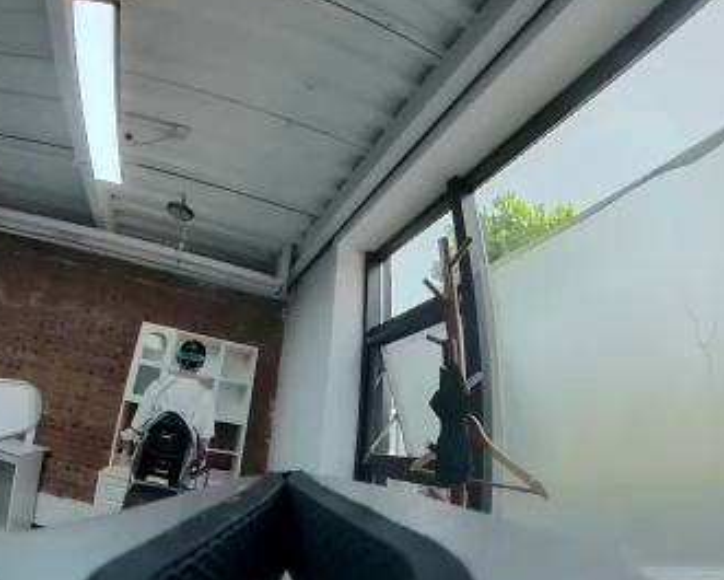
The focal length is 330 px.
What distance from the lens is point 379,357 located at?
2232mm

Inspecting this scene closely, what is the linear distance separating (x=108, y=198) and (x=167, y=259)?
2.449 feet

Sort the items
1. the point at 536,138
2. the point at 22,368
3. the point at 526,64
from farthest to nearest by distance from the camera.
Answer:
the point at 22,368, the point at 536,138, the point at 526,64

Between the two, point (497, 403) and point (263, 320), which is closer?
point (497, 403)

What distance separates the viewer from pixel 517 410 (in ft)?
4.336

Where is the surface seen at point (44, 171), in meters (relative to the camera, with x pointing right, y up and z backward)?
(-2.536, 1.060, -1.864)

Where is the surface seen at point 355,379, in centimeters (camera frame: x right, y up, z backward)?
(-3.2, -59.5, -216.0)

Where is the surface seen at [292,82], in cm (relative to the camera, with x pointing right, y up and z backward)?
(-33.2, 113.4, -161.3)

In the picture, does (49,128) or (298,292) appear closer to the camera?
(49,128)

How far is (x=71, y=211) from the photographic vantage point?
2333 millimetres

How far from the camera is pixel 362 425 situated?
6.700 ft

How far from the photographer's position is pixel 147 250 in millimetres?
2359

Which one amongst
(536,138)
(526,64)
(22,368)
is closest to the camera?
(526,64)

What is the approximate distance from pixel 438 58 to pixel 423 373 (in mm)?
1703

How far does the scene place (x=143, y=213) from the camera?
249.9cm

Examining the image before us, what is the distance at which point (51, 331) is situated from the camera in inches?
78.05

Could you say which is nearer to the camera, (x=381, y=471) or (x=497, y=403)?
(x=497, y=403)

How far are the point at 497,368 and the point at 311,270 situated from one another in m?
1.832

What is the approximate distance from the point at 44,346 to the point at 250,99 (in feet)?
8.367

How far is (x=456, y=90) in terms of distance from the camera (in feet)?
4.887

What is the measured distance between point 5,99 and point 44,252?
1.443 m

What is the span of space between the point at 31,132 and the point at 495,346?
3245 mm

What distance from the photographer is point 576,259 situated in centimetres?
125.1
